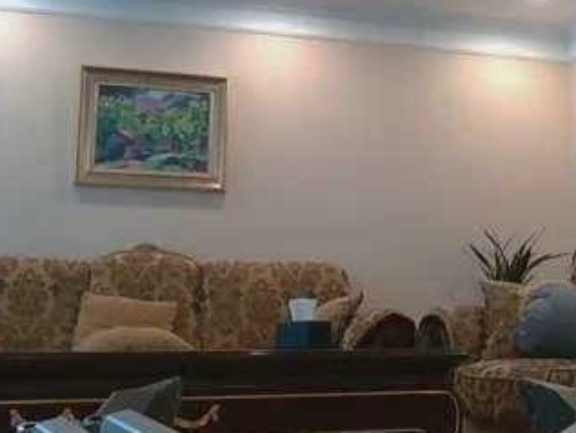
What depth would a depth sensor at the camera report for the spot at pixel (442, 313)? Answer in m. Answer in JSON. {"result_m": 2.77}
Give me the range from the camera to the spot at pixel (79, 353). Answer in m. Answer in JSON. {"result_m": 1.59}
Please compute the straight-line distance between the spot at pixel (493, 393) and the spot at pixel (442, 313). Answer in m. Answer in JSON. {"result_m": 0.53}
Identify whichever of the spot at pixel (260, 57) and the spot at pixel (493, 393) lies farther from the camera. Answer in JSON. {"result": "spot at pixel (260, 57)"}
Quick sanity check: the spot at pixel (482, 130) more than 9 m out from the camera? Answer in JSON. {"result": false}
How far do you reckon the spot at pixel (13, 86) is from the spot at pixel (482, 130)? Answer in m. Answer in JSON. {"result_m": 2.71}
How much distance separates the camera from the spot at pixel (13, 86)? Answer in m. Answer in JSON. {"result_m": 3.83}
So how far away from us is the spot at pixel (358, 59) in this picture? Answer in m. Answer in JSON. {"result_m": 4.28}
